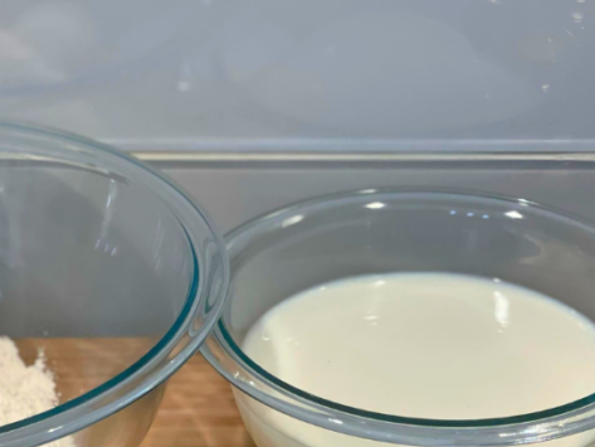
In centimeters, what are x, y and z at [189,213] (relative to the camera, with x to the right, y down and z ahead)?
(-7, -1, 79)

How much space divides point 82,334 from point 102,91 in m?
0.18

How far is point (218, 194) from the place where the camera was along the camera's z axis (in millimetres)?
910

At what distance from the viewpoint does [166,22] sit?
33.7 inches

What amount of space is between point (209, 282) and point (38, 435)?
0.16 meters

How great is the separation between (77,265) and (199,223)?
15cm

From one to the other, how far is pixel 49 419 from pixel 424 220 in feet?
1.25

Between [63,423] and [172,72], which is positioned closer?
[63,423]

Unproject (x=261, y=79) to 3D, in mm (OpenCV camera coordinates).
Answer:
(-27, -104, 879)

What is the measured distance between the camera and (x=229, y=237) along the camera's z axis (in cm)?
84

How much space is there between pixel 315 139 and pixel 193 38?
118mm

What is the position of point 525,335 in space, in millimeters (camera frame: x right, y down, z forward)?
(158, 78, 839)

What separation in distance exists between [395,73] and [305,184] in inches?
4.2

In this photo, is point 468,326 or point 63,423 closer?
point 63,423

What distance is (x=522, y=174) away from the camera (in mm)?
917

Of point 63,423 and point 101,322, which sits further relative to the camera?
point 101,322

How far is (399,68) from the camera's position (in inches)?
34.7

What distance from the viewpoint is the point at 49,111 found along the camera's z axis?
2.89 feet

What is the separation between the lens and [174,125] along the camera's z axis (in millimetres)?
888

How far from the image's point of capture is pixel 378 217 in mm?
897

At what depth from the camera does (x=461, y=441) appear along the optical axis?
65 cm
